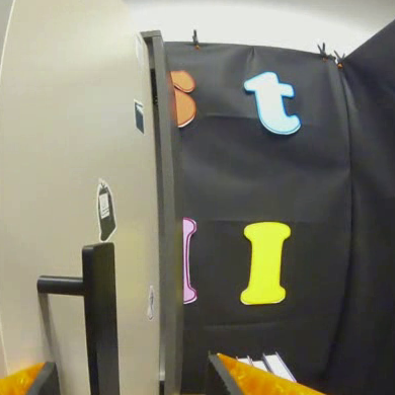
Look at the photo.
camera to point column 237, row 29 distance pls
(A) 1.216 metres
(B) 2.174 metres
(A)

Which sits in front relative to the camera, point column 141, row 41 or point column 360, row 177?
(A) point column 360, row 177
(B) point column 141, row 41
(B)

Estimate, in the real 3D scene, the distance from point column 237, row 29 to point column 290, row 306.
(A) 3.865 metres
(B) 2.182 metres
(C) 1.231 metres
(C)

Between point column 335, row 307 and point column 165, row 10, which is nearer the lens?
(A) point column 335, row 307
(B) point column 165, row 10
(A)

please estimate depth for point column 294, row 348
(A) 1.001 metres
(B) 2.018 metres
(A)

